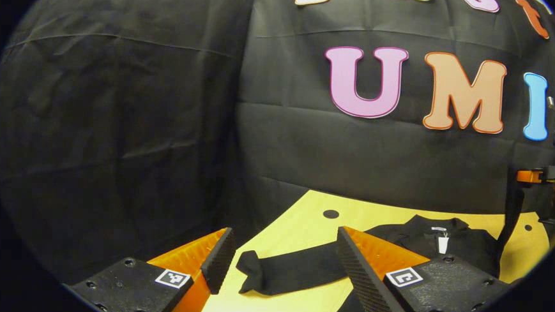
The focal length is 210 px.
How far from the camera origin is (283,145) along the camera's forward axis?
818mm

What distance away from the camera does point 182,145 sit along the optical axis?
640mm

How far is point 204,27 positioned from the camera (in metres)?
0.582

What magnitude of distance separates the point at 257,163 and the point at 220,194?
0.754ft

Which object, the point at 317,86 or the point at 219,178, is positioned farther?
the point at 219,178

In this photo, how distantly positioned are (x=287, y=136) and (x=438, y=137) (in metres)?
0.579

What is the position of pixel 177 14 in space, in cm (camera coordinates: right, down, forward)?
(-35.3, -52.6, 45.9)

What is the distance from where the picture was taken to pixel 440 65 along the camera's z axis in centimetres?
44.3

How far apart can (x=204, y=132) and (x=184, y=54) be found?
0.334 metres

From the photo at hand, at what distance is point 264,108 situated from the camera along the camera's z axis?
826 millimetres

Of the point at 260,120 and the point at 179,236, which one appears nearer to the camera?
the point at 179,236

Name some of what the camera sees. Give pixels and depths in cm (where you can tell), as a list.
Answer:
- yellow wooden table (287, 310)
- black cloth wall (134, 94): 44.0 cm

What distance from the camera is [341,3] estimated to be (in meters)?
0.562

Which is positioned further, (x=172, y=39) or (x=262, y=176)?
(x=262, y=176)

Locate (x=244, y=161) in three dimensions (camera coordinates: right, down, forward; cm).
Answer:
(-15.0, 3.2, 92.0)

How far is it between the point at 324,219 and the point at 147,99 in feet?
2.147

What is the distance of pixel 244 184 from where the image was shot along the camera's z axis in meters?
0.952

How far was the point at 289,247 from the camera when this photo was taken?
0.444 m
